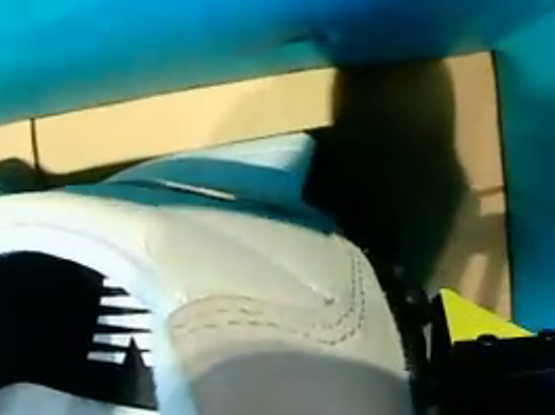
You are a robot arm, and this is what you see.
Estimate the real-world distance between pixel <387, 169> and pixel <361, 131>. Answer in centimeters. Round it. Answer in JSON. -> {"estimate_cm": 2}
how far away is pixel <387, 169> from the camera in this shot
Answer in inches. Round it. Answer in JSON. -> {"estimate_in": 7}
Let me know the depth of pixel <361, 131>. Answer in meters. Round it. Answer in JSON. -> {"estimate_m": 0.17}
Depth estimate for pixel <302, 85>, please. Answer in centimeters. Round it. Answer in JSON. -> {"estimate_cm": 17}
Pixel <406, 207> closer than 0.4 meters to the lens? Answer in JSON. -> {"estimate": true}
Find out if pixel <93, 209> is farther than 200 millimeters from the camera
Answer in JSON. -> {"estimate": false}
